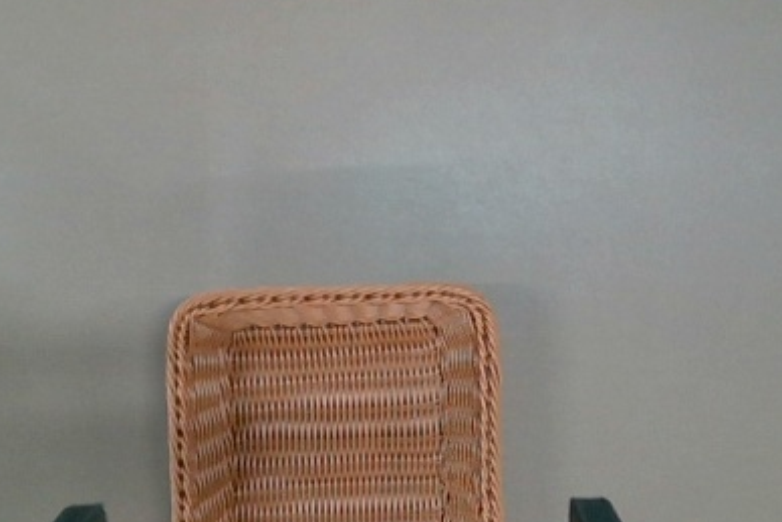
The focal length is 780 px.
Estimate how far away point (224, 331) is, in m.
0.62
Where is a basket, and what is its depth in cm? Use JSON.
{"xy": [335, 410], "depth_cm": 63.3}
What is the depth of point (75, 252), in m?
0.63
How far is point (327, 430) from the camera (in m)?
0.63
